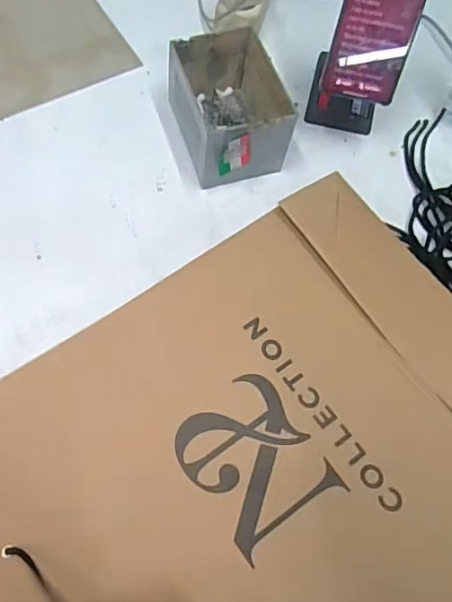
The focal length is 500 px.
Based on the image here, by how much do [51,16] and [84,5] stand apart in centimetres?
5.0

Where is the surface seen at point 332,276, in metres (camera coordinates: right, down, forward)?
(0.092, -0.020, 0.455)

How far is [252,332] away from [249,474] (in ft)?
0.381

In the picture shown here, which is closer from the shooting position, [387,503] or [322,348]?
[387,503]

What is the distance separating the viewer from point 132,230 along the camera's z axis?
1.777 ft

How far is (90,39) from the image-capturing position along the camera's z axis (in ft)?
2.150

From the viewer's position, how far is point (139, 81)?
0.641m

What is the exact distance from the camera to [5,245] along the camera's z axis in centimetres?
51.6

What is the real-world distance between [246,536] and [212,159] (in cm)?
36.1

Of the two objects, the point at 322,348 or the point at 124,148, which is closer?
the point at 322,348

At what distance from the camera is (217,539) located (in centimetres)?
37.1

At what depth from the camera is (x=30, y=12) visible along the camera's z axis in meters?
0.657

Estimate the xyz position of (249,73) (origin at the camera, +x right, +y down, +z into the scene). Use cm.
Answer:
(2.4, -26.6, 61.4)

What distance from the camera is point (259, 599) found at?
1.172 ft

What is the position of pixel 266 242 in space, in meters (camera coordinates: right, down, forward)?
(0.035, -0.052, 0.468)

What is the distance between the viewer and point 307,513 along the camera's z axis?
1.264 ft

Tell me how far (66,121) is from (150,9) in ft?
0.735

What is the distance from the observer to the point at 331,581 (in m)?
0.368

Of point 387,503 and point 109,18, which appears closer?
point 387,503

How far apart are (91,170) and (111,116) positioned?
0.276 feet

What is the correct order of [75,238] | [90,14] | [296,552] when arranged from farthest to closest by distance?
1. [90,14]
2. [75,238]
3. [296,552]

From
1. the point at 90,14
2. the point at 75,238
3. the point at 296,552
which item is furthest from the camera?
the point at 90,14

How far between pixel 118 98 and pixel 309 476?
49.1 cm
